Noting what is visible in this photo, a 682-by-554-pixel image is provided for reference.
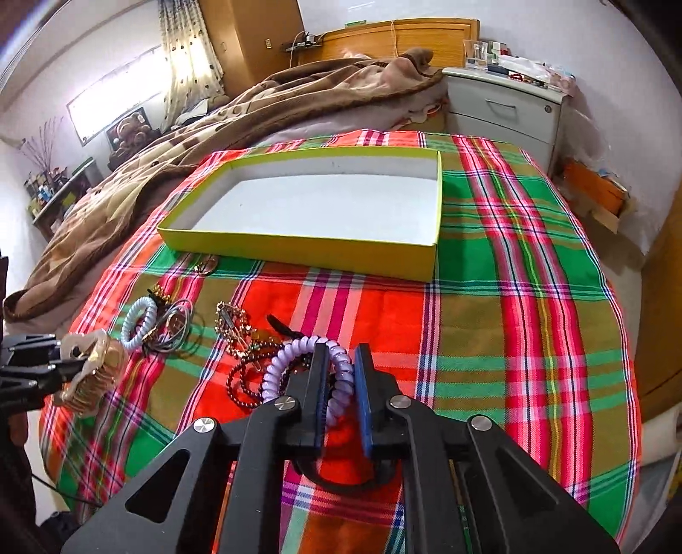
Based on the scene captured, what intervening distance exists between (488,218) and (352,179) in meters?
0.15

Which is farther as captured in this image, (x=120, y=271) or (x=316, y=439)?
(x=120, y=271)

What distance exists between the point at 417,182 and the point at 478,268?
0.12 meters

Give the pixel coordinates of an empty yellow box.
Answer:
[299, 249]

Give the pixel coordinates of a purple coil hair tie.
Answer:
(299, 362)

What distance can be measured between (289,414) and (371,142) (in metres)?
0.34

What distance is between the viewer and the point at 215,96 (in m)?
1.80

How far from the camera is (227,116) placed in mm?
920

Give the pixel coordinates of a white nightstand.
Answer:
(507, 111)

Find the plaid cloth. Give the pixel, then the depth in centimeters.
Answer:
(512,298), 15.0 centimeters

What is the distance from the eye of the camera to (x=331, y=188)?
0.872 feet

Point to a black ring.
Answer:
(341, 480)

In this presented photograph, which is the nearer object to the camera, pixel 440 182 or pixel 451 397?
pixel 451 397

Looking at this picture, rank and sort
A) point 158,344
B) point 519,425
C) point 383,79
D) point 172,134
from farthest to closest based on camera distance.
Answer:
1. point 172,134
2. point 383,79
3. point 158,344
4. point 519,425

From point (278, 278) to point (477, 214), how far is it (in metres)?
0.18

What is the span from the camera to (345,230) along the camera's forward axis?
217 millimetres

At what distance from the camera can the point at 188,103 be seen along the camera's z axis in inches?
68.19

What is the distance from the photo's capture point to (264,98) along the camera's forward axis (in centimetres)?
89.6

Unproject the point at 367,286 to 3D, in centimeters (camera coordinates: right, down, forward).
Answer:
(1.9, 0.0, 17.8)

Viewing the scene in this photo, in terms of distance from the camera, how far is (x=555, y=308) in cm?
13.7

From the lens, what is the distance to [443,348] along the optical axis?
14.1 centimetres

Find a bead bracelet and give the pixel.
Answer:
[243, 384]

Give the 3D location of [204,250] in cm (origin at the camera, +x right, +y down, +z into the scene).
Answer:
(-13.2, -3.5, 23.1)
